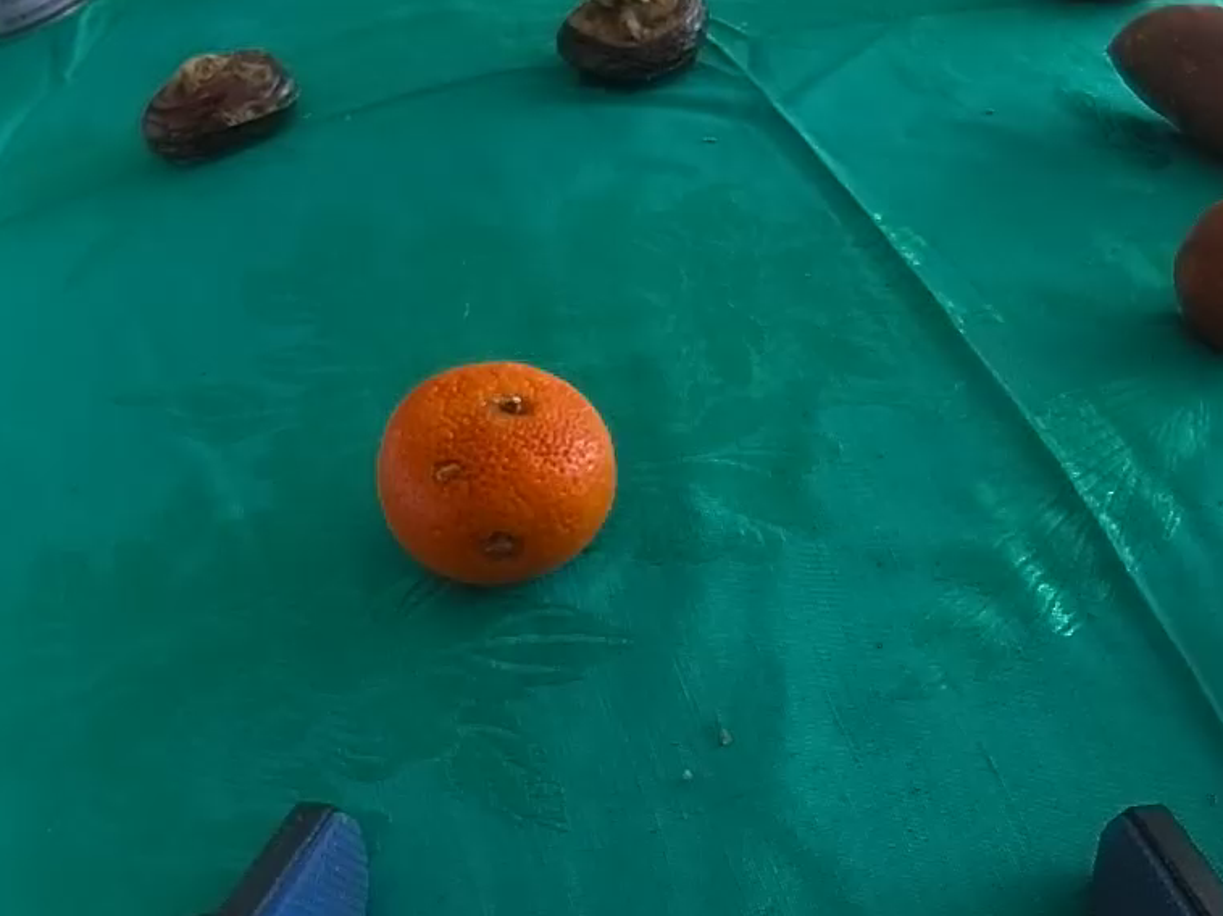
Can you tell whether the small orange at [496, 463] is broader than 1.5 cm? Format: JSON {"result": true}
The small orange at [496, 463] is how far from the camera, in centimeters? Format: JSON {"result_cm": 12.8}
